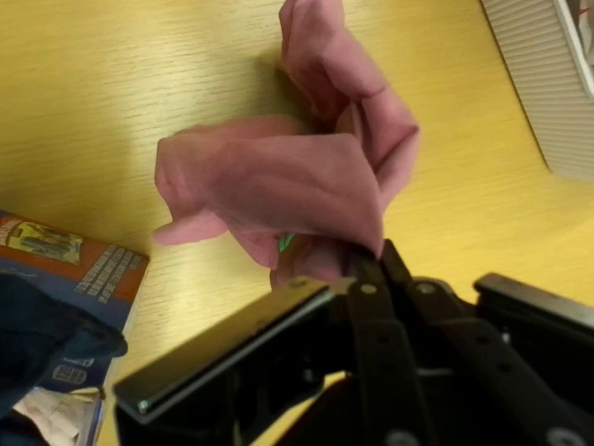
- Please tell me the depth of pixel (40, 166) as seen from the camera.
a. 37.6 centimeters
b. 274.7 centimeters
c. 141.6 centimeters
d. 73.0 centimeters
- a. 37.6 centimeters
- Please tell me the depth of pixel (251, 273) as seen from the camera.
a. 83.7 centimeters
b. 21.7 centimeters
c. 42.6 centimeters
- c. 42.6 centimeters
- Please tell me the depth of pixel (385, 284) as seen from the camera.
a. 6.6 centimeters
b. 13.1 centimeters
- b. 13.1 centimeters
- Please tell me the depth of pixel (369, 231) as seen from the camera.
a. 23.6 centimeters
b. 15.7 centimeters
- b. 15.7 centimeters
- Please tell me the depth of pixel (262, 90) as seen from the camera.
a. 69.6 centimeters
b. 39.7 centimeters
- b. 39.7 centimeters
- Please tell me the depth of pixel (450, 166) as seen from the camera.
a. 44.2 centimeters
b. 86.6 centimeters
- a. 44.2 centimeters
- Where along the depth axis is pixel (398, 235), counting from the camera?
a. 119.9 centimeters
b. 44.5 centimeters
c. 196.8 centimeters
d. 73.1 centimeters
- b. 44.5 centimeters
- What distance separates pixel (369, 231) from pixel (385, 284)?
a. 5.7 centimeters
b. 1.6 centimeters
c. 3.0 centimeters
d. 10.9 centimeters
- c. 3.0 centimeters
